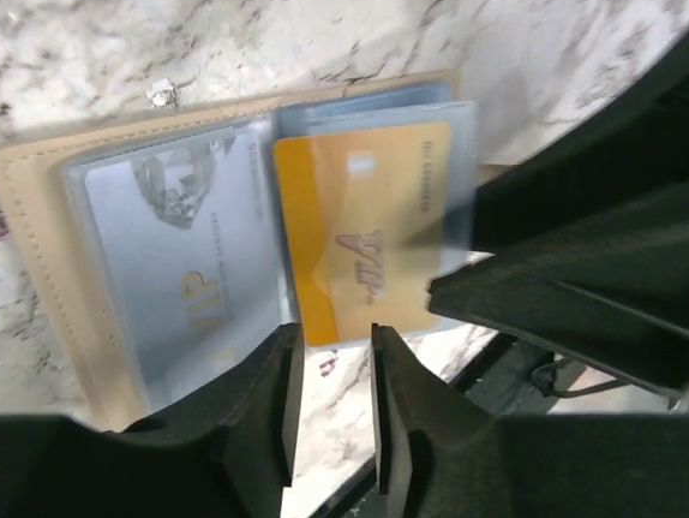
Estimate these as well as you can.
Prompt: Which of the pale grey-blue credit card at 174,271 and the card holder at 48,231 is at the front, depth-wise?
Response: the card holder

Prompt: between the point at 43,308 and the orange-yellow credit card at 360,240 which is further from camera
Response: the orange-yellow credit card at 360,240

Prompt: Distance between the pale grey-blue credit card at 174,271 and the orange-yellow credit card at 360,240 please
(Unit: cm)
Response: around 6.1 centimetres

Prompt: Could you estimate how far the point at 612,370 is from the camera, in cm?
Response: around 13.8 centimetres

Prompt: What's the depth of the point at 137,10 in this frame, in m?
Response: around 0.118 metres

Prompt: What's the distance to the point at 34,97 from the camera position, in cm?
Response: around 11.2 centimetres

